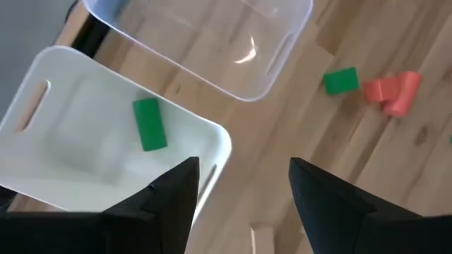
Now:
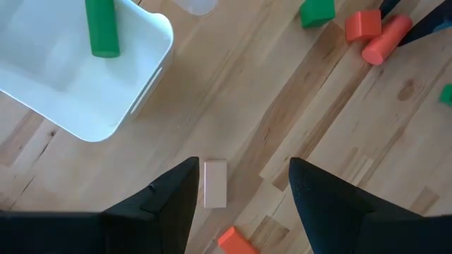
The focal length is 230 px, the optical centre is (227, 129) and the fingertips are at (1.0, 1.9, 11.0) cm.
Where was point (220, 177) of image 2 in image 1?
[268, 240]
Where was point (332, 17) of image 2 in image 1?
[356, 87]
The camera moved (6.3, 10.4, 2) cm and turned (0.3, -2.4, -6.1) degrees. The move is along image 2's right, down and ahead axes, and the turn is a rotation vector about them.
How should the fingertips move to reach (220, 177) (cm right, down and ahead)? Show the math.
Match in image 1: (268, 240)
Lens distortion: small
With the camera's turn undone = (268, 240) rotated by (-0.3, 2.4, 6.1) degrees = (266, 247)
Disparity in y = 247 - 177 = 70 px
Pixels from centre = 247 - 129 = 118 px
Depth = (focal length * move down - pixels from centre * move ahead) / disparity = (230 * 10.4 - 118 * 2) / 70 = (2392 - 236) / 70 = 2156 / 70 = 30.8 cm
Right of the camera = (x - centre x) * depth / focal length = (220 - 227) * 30.8 / 230 = -0.9 cm
Down from the camera = (y - centre y) * depth / focal length = (177 - 129) * 30.8 / 230 = 6.4 cm
Offset = (right, down, depth) - fingertips = (-0.9, 6.4, 30.8) - (1.0, 1.9, 11.0) = (-1.9, 4.5, 19.8) cm
Between the fingers? no
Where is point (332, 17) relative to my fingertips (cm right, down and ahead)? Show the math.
Match in image 1: (356, 87)
Lens distortion: small
With the camera's turn undone = (356, 87) rotated by (-0.3, 2.4, 6.1) degrees = (373, 102)
Disparity in y = 102 - 17 = 85 px
Pixels from centre = 102 - 129 = -27 px
Depth = (focal length * move down - pixels from centre * move ahead) / disparity = (230 * 10.4 - (-27) * 2) / 85 = (2392 - (-54)) / 85 = 2446 / 85 = 28.8 cm
Right of the camera ~ 13.4 cm
Down from the camera ~ -14.1 cm
Offset = (right, down, depth) - fingertips = (13.4, -14.1, 28.8) - (1.0, 1.9, 11.0) = (12.4, -16.0, 17.8) cm
Between the fingers? no
